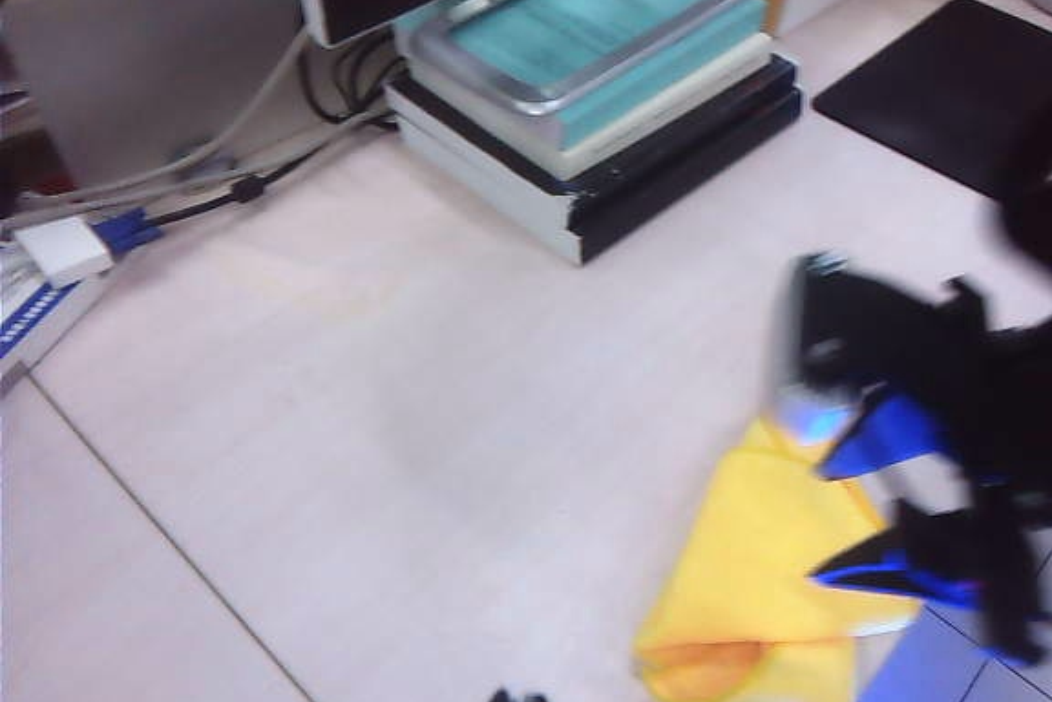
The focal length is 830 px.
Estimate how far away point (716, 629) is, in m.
0.416
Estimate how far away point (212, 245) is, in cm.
61.0
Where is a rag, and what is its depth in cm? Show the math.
Position in the image: (767, 613)
Endpoints: (683, 545), (872, 635)
Size in the image = √((872 − 683)² + (635 − 545)²) = 209 px
True size ≈ 11.0 cm
Depth = focal length × true size ÷ size in the image = 830 × 11.0 ÷ 209 = 43.7 cm
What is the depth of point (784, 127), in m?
0.746
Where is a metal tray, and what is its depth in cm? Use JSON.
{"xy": [603, 28], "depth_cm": 64.8}
